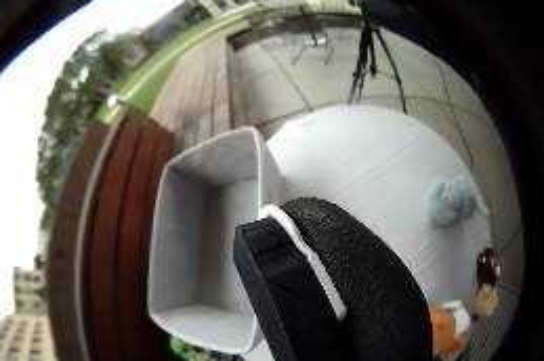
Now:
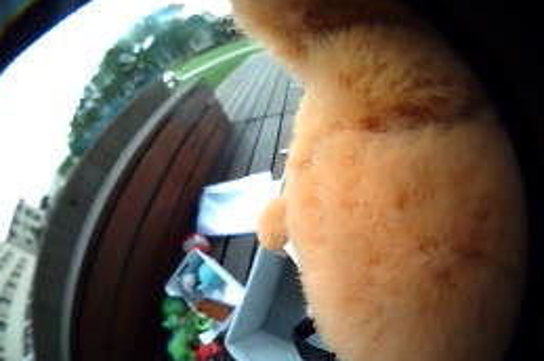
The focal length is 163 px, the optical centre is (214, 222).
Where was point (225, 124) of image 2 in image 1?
[167, 134]
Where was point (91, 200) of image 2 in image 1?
[72, 242]
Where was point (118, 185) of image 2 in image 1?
[87, 224]
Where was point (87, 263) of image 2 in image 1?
[82, 295]
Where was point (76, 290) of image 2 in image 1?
[81, 319]
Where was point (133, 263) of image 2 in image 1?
[120, 283]
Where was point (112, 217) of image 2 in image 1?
[90, 251]
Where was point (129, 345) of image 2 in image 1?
[141, 354]
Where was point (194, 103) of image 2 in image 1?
[131, 128]
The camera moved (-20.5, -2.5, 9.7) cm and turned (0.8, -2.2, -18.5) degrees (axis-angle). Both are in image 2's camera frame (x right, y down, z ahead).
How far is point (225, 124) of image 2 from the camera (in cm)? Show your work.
In image 1: (167, 134)
Lens distortion: too large to triangulate
Depth by eye ≈ 132.3 cm
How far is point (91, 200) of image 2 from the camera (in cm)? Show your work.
In image 1: (72, 242)
Lens distortion: too large to triangulate
Depth by eye ≈ 85.3 cm
